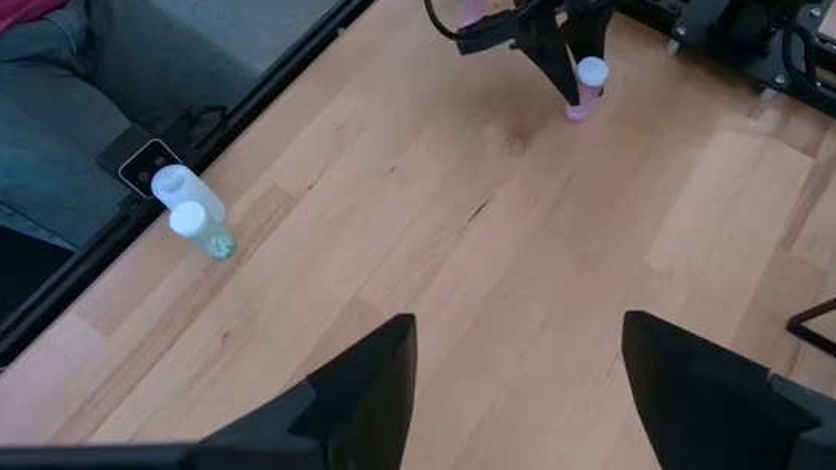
If the pink bottle at (592,67) is dragged toward the small whitish white-capped bottle at (196,226), which side of the pink bottle at (592,67) trails, left or right?

Right

From the camera's perspective, is 'to the left of the pink bottle at (592,67)' a wrong description of where the small whitish white-capped bottle at (196,226) is?

No

Scanning the photo bottom row first and moving up, which gets encountered earlier, the small whitish white-capped bottle at (196,226) or the pink bottle at (592,67)?

The small whitish white-capped bottle

